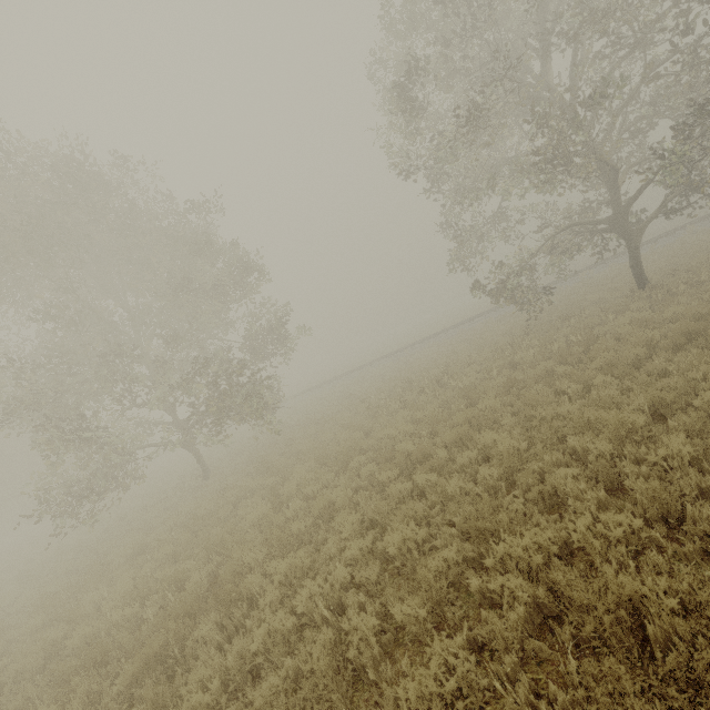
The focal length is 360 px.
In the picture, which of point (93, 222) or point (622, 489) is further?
point (93, 222)

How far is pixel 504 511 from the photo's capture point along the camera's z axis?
17.9 ft

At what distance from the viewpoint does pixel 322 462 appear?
39.0 feet

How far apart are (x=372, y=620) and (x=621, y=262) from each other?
30.4 meters

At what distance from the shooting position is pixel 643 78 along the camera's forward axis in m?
11.4

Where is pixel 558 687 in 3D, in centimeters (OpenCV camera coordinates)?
(194, 316, 338)

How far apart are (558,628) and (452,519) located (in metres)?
2.43

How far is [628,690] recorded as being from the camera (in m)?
2.69

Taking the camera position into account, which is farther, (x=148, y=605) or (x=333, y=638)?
(x=148, y=605)

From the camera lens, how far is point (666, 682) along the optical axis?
3020 millimetres

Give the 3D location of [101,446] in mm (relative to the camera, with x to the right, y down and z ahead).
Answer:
(-10081, 3640, 14117)

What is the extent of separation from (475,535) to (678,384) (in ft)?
16.4

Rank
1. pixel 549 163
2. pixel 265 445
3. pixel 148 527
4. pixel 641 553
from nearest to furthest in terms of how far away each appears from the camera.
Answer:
pixel 641 553 → pixel 549 163 → pixel 148 527 → pixel 265 445

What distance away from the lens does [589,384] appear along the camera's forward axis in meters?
8.94

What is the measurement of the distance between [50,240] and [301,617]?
17491mm

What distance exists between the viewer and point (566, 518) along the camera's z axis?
4.96 metres

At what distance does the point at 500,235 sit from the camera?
17672 mm

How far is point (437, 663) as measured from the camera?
3.50 m

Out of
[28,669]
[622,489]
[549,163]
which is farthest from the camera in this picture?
[549,163]

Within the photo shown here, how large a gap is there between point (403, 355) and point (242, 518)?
72.3 feet

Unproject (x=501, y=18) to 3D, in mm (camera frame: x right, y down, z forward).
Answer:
(6188, -14175, 14945)

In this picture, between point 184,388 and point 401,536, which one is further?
point 184,388
